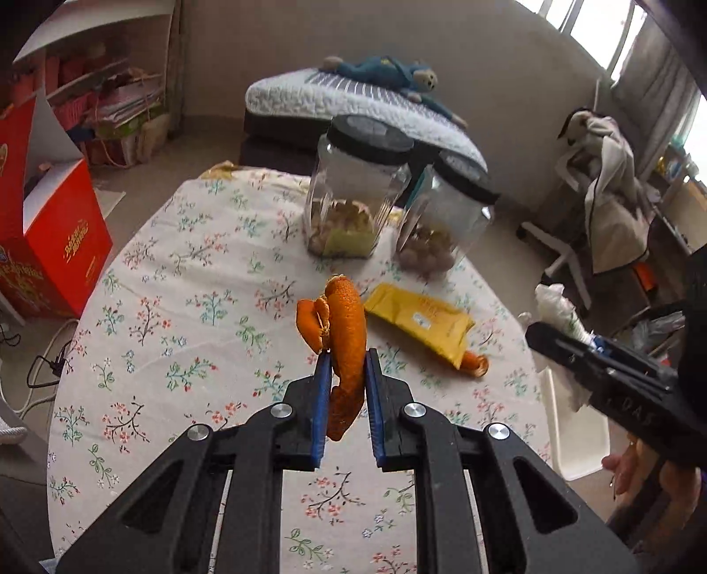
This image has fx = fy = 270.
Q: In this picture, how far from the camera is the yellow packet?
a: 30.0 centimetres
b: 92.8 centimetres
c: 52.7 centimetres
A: a
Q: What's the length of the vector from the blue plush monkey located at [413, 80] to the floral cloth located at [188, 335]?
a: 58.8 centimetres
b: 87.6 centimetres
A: b
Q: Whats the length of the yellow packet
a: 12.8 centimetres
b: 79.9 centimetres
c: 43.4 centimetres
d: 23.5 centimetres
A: a
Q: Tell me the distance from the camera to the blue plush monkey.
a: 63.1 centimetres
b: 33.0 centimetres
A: a
